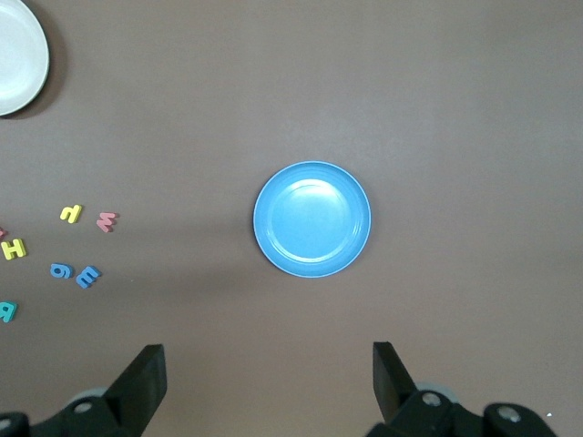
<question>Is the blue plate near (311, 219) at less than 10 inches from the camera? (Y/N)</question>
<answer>N</answer>
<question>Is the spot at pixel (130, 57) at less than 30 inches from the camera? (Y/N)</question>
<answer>Y</answer>
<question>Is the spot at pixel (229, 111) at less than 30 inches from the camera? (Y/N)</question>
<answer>Y</answer>
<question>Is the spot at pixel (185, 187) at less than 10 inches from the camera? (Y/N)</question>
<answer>N</answer>
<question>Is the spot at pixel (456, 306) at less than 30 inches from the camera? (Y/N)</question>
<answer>Y</answer>
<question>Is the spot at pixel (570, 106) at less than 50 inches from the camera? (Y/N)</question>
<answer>Y</answer>
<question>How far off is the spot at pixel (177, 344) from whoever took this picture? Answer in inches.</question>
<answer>24.9 inches</answer>
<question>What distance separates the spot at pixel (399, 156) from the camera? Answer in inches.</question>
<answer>24.0 inches</answer>
